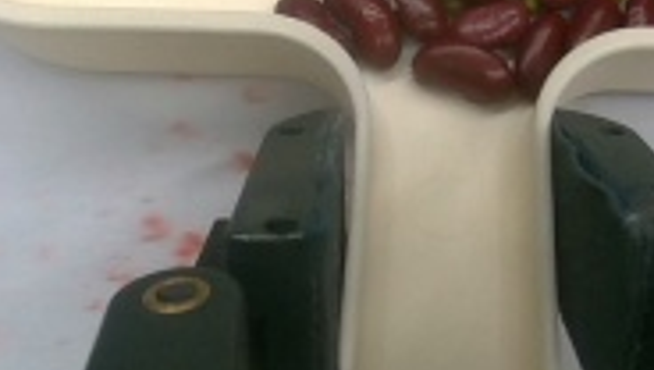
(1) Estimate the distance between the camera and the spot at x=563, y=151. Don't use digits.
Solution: Ninety-two millimetres.
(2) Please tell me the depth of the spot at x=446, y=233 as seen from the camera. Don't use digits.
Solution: One hundred five millimetres.
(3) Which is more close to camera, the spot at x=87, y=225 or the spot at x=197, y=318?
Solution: The spot at x=197, y=318.
